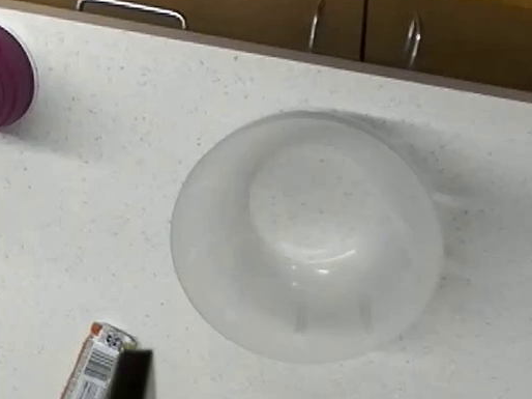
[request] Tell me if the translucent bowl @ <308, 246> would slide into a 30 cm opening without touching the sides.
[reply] yes
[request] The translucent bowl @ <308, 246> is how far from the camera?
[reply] 65 cm
